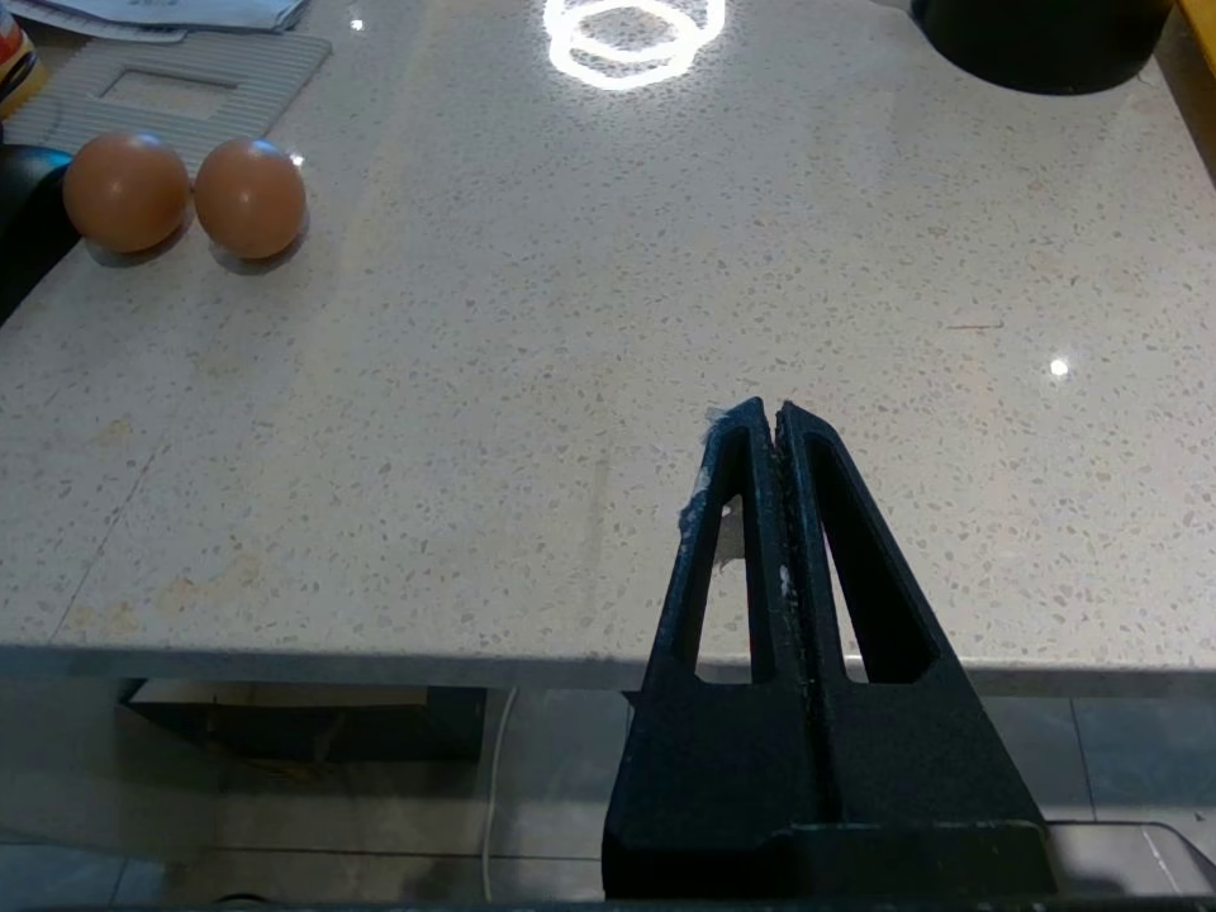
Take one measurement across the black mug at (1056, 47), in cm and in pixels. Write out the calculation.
Physical span ≈ 11.5 cm
Endpoints: (935, 47), (1153, 47)
Span in the image = 1153 - 935 = 218 px
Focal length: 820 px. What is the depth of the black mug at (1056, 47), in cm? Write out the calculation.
Depth = focal length · physical span / span in the image = 820 · 11.5 / 218 = 43.3 cm
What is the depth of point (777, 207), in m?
0.400
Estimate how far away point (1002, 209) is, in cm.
40.1
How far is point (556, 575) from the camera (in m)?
0.298
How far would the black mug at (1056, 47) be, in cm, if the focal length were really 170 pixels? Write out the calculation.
Depth = focal length · physical span / span in the image = 170 · 11.5 / 218 = 9.0 cm
